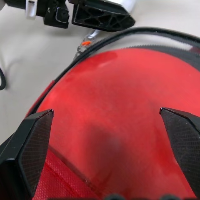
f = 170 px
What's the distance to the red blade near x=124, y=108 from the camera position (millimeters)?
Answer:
approximately 144 mm
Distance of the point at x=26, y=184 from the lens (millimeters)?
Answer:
approximately 62 mm
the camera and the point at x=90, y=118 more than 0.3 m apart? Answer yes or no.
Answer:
no
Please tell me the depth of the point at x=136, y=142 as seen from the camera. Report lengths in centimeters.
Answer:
approximately 12.3 cm
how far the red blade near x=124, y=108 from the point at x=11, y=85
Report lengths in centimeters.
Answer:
approximately 14.6 cm
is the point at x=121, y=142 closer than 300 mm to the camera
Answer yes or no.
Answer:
yes
